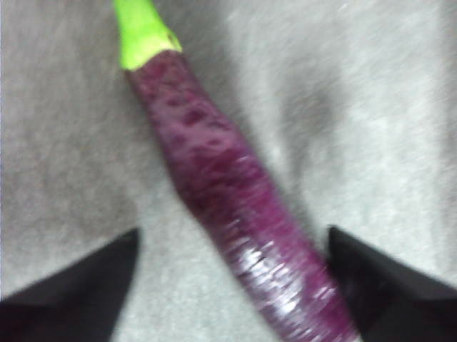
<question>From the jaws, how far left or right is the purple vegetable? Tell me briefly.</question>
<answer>Roughly 0.4 centimeters left.</answer>
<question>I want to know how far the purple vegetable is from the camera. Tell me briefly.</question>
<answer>It's 11.8 centimeters away.</answer>
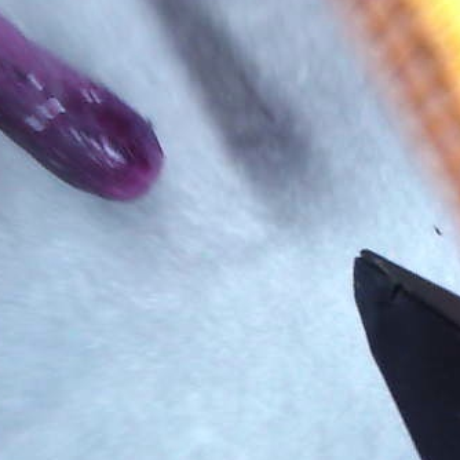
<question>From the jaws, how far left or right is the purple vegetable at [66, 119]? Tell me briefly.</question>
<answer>Roughly 3.1 centimeters left.</answer>
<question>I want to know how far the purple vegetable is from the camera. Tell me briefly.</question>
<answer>It's 24.7 centimeters away.</answer>
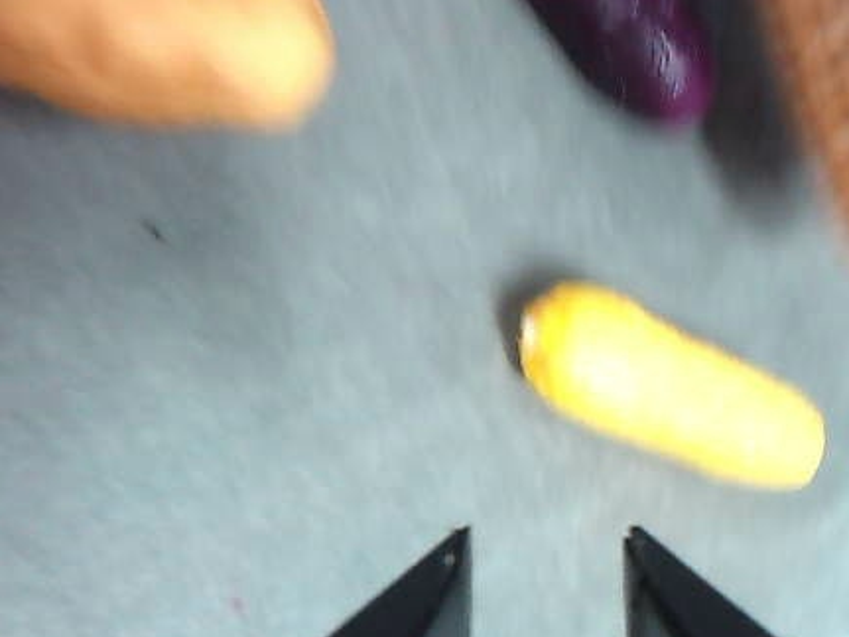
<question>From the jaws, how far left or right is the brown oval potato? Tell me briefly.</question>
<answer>Roughly 9.6 centimeters left.</answer>
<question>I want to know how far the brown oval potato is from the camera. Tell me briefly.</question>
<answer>It's 21.0 centimeters away.</answer>
